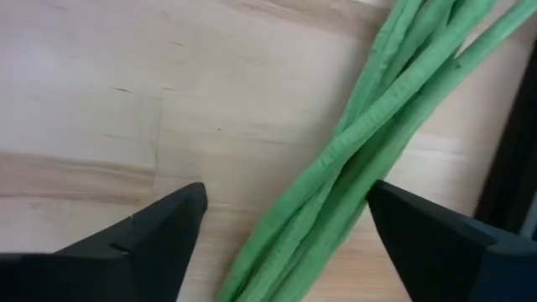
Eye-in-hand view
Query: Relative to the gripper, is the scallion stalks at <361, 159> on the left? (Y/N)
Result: N
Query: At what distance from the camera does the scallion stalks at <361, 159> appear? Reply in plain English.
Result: The scallion stalks at <361, 159> is at a depth of 11.1 centimetres.
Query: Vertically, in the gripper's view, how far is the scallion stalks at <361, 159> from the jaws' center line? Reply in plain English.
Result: In the end effector frame, the vertical misalignment between the approach axis and the scallion stalks at <361, 159> is 1.4 centimetres up.
